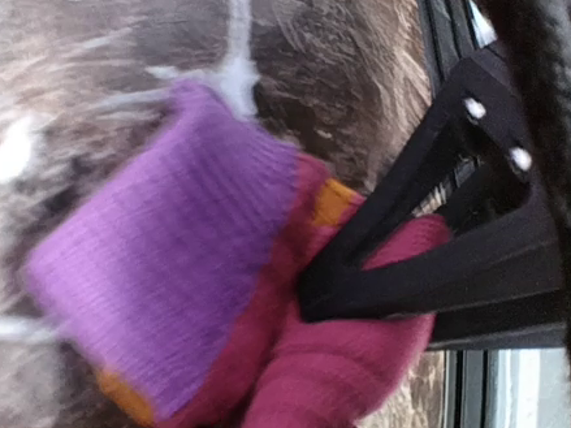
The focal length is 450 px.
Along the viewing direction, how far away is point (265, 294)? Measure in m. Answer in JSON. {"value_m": 0.106}
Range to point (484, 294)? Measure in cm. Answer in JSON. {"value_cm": 8.1}
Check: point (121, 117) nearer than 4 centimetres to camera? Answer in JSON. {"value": false}
